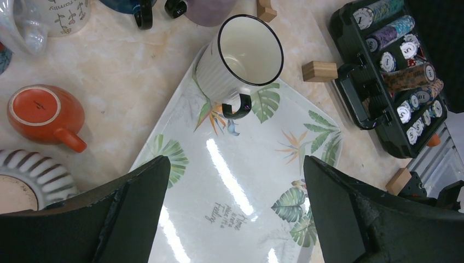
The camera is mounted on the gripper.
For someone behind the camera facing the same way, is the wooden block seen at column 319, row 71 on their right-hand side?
yes
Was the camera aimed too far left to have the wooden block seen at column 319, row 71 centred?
yes
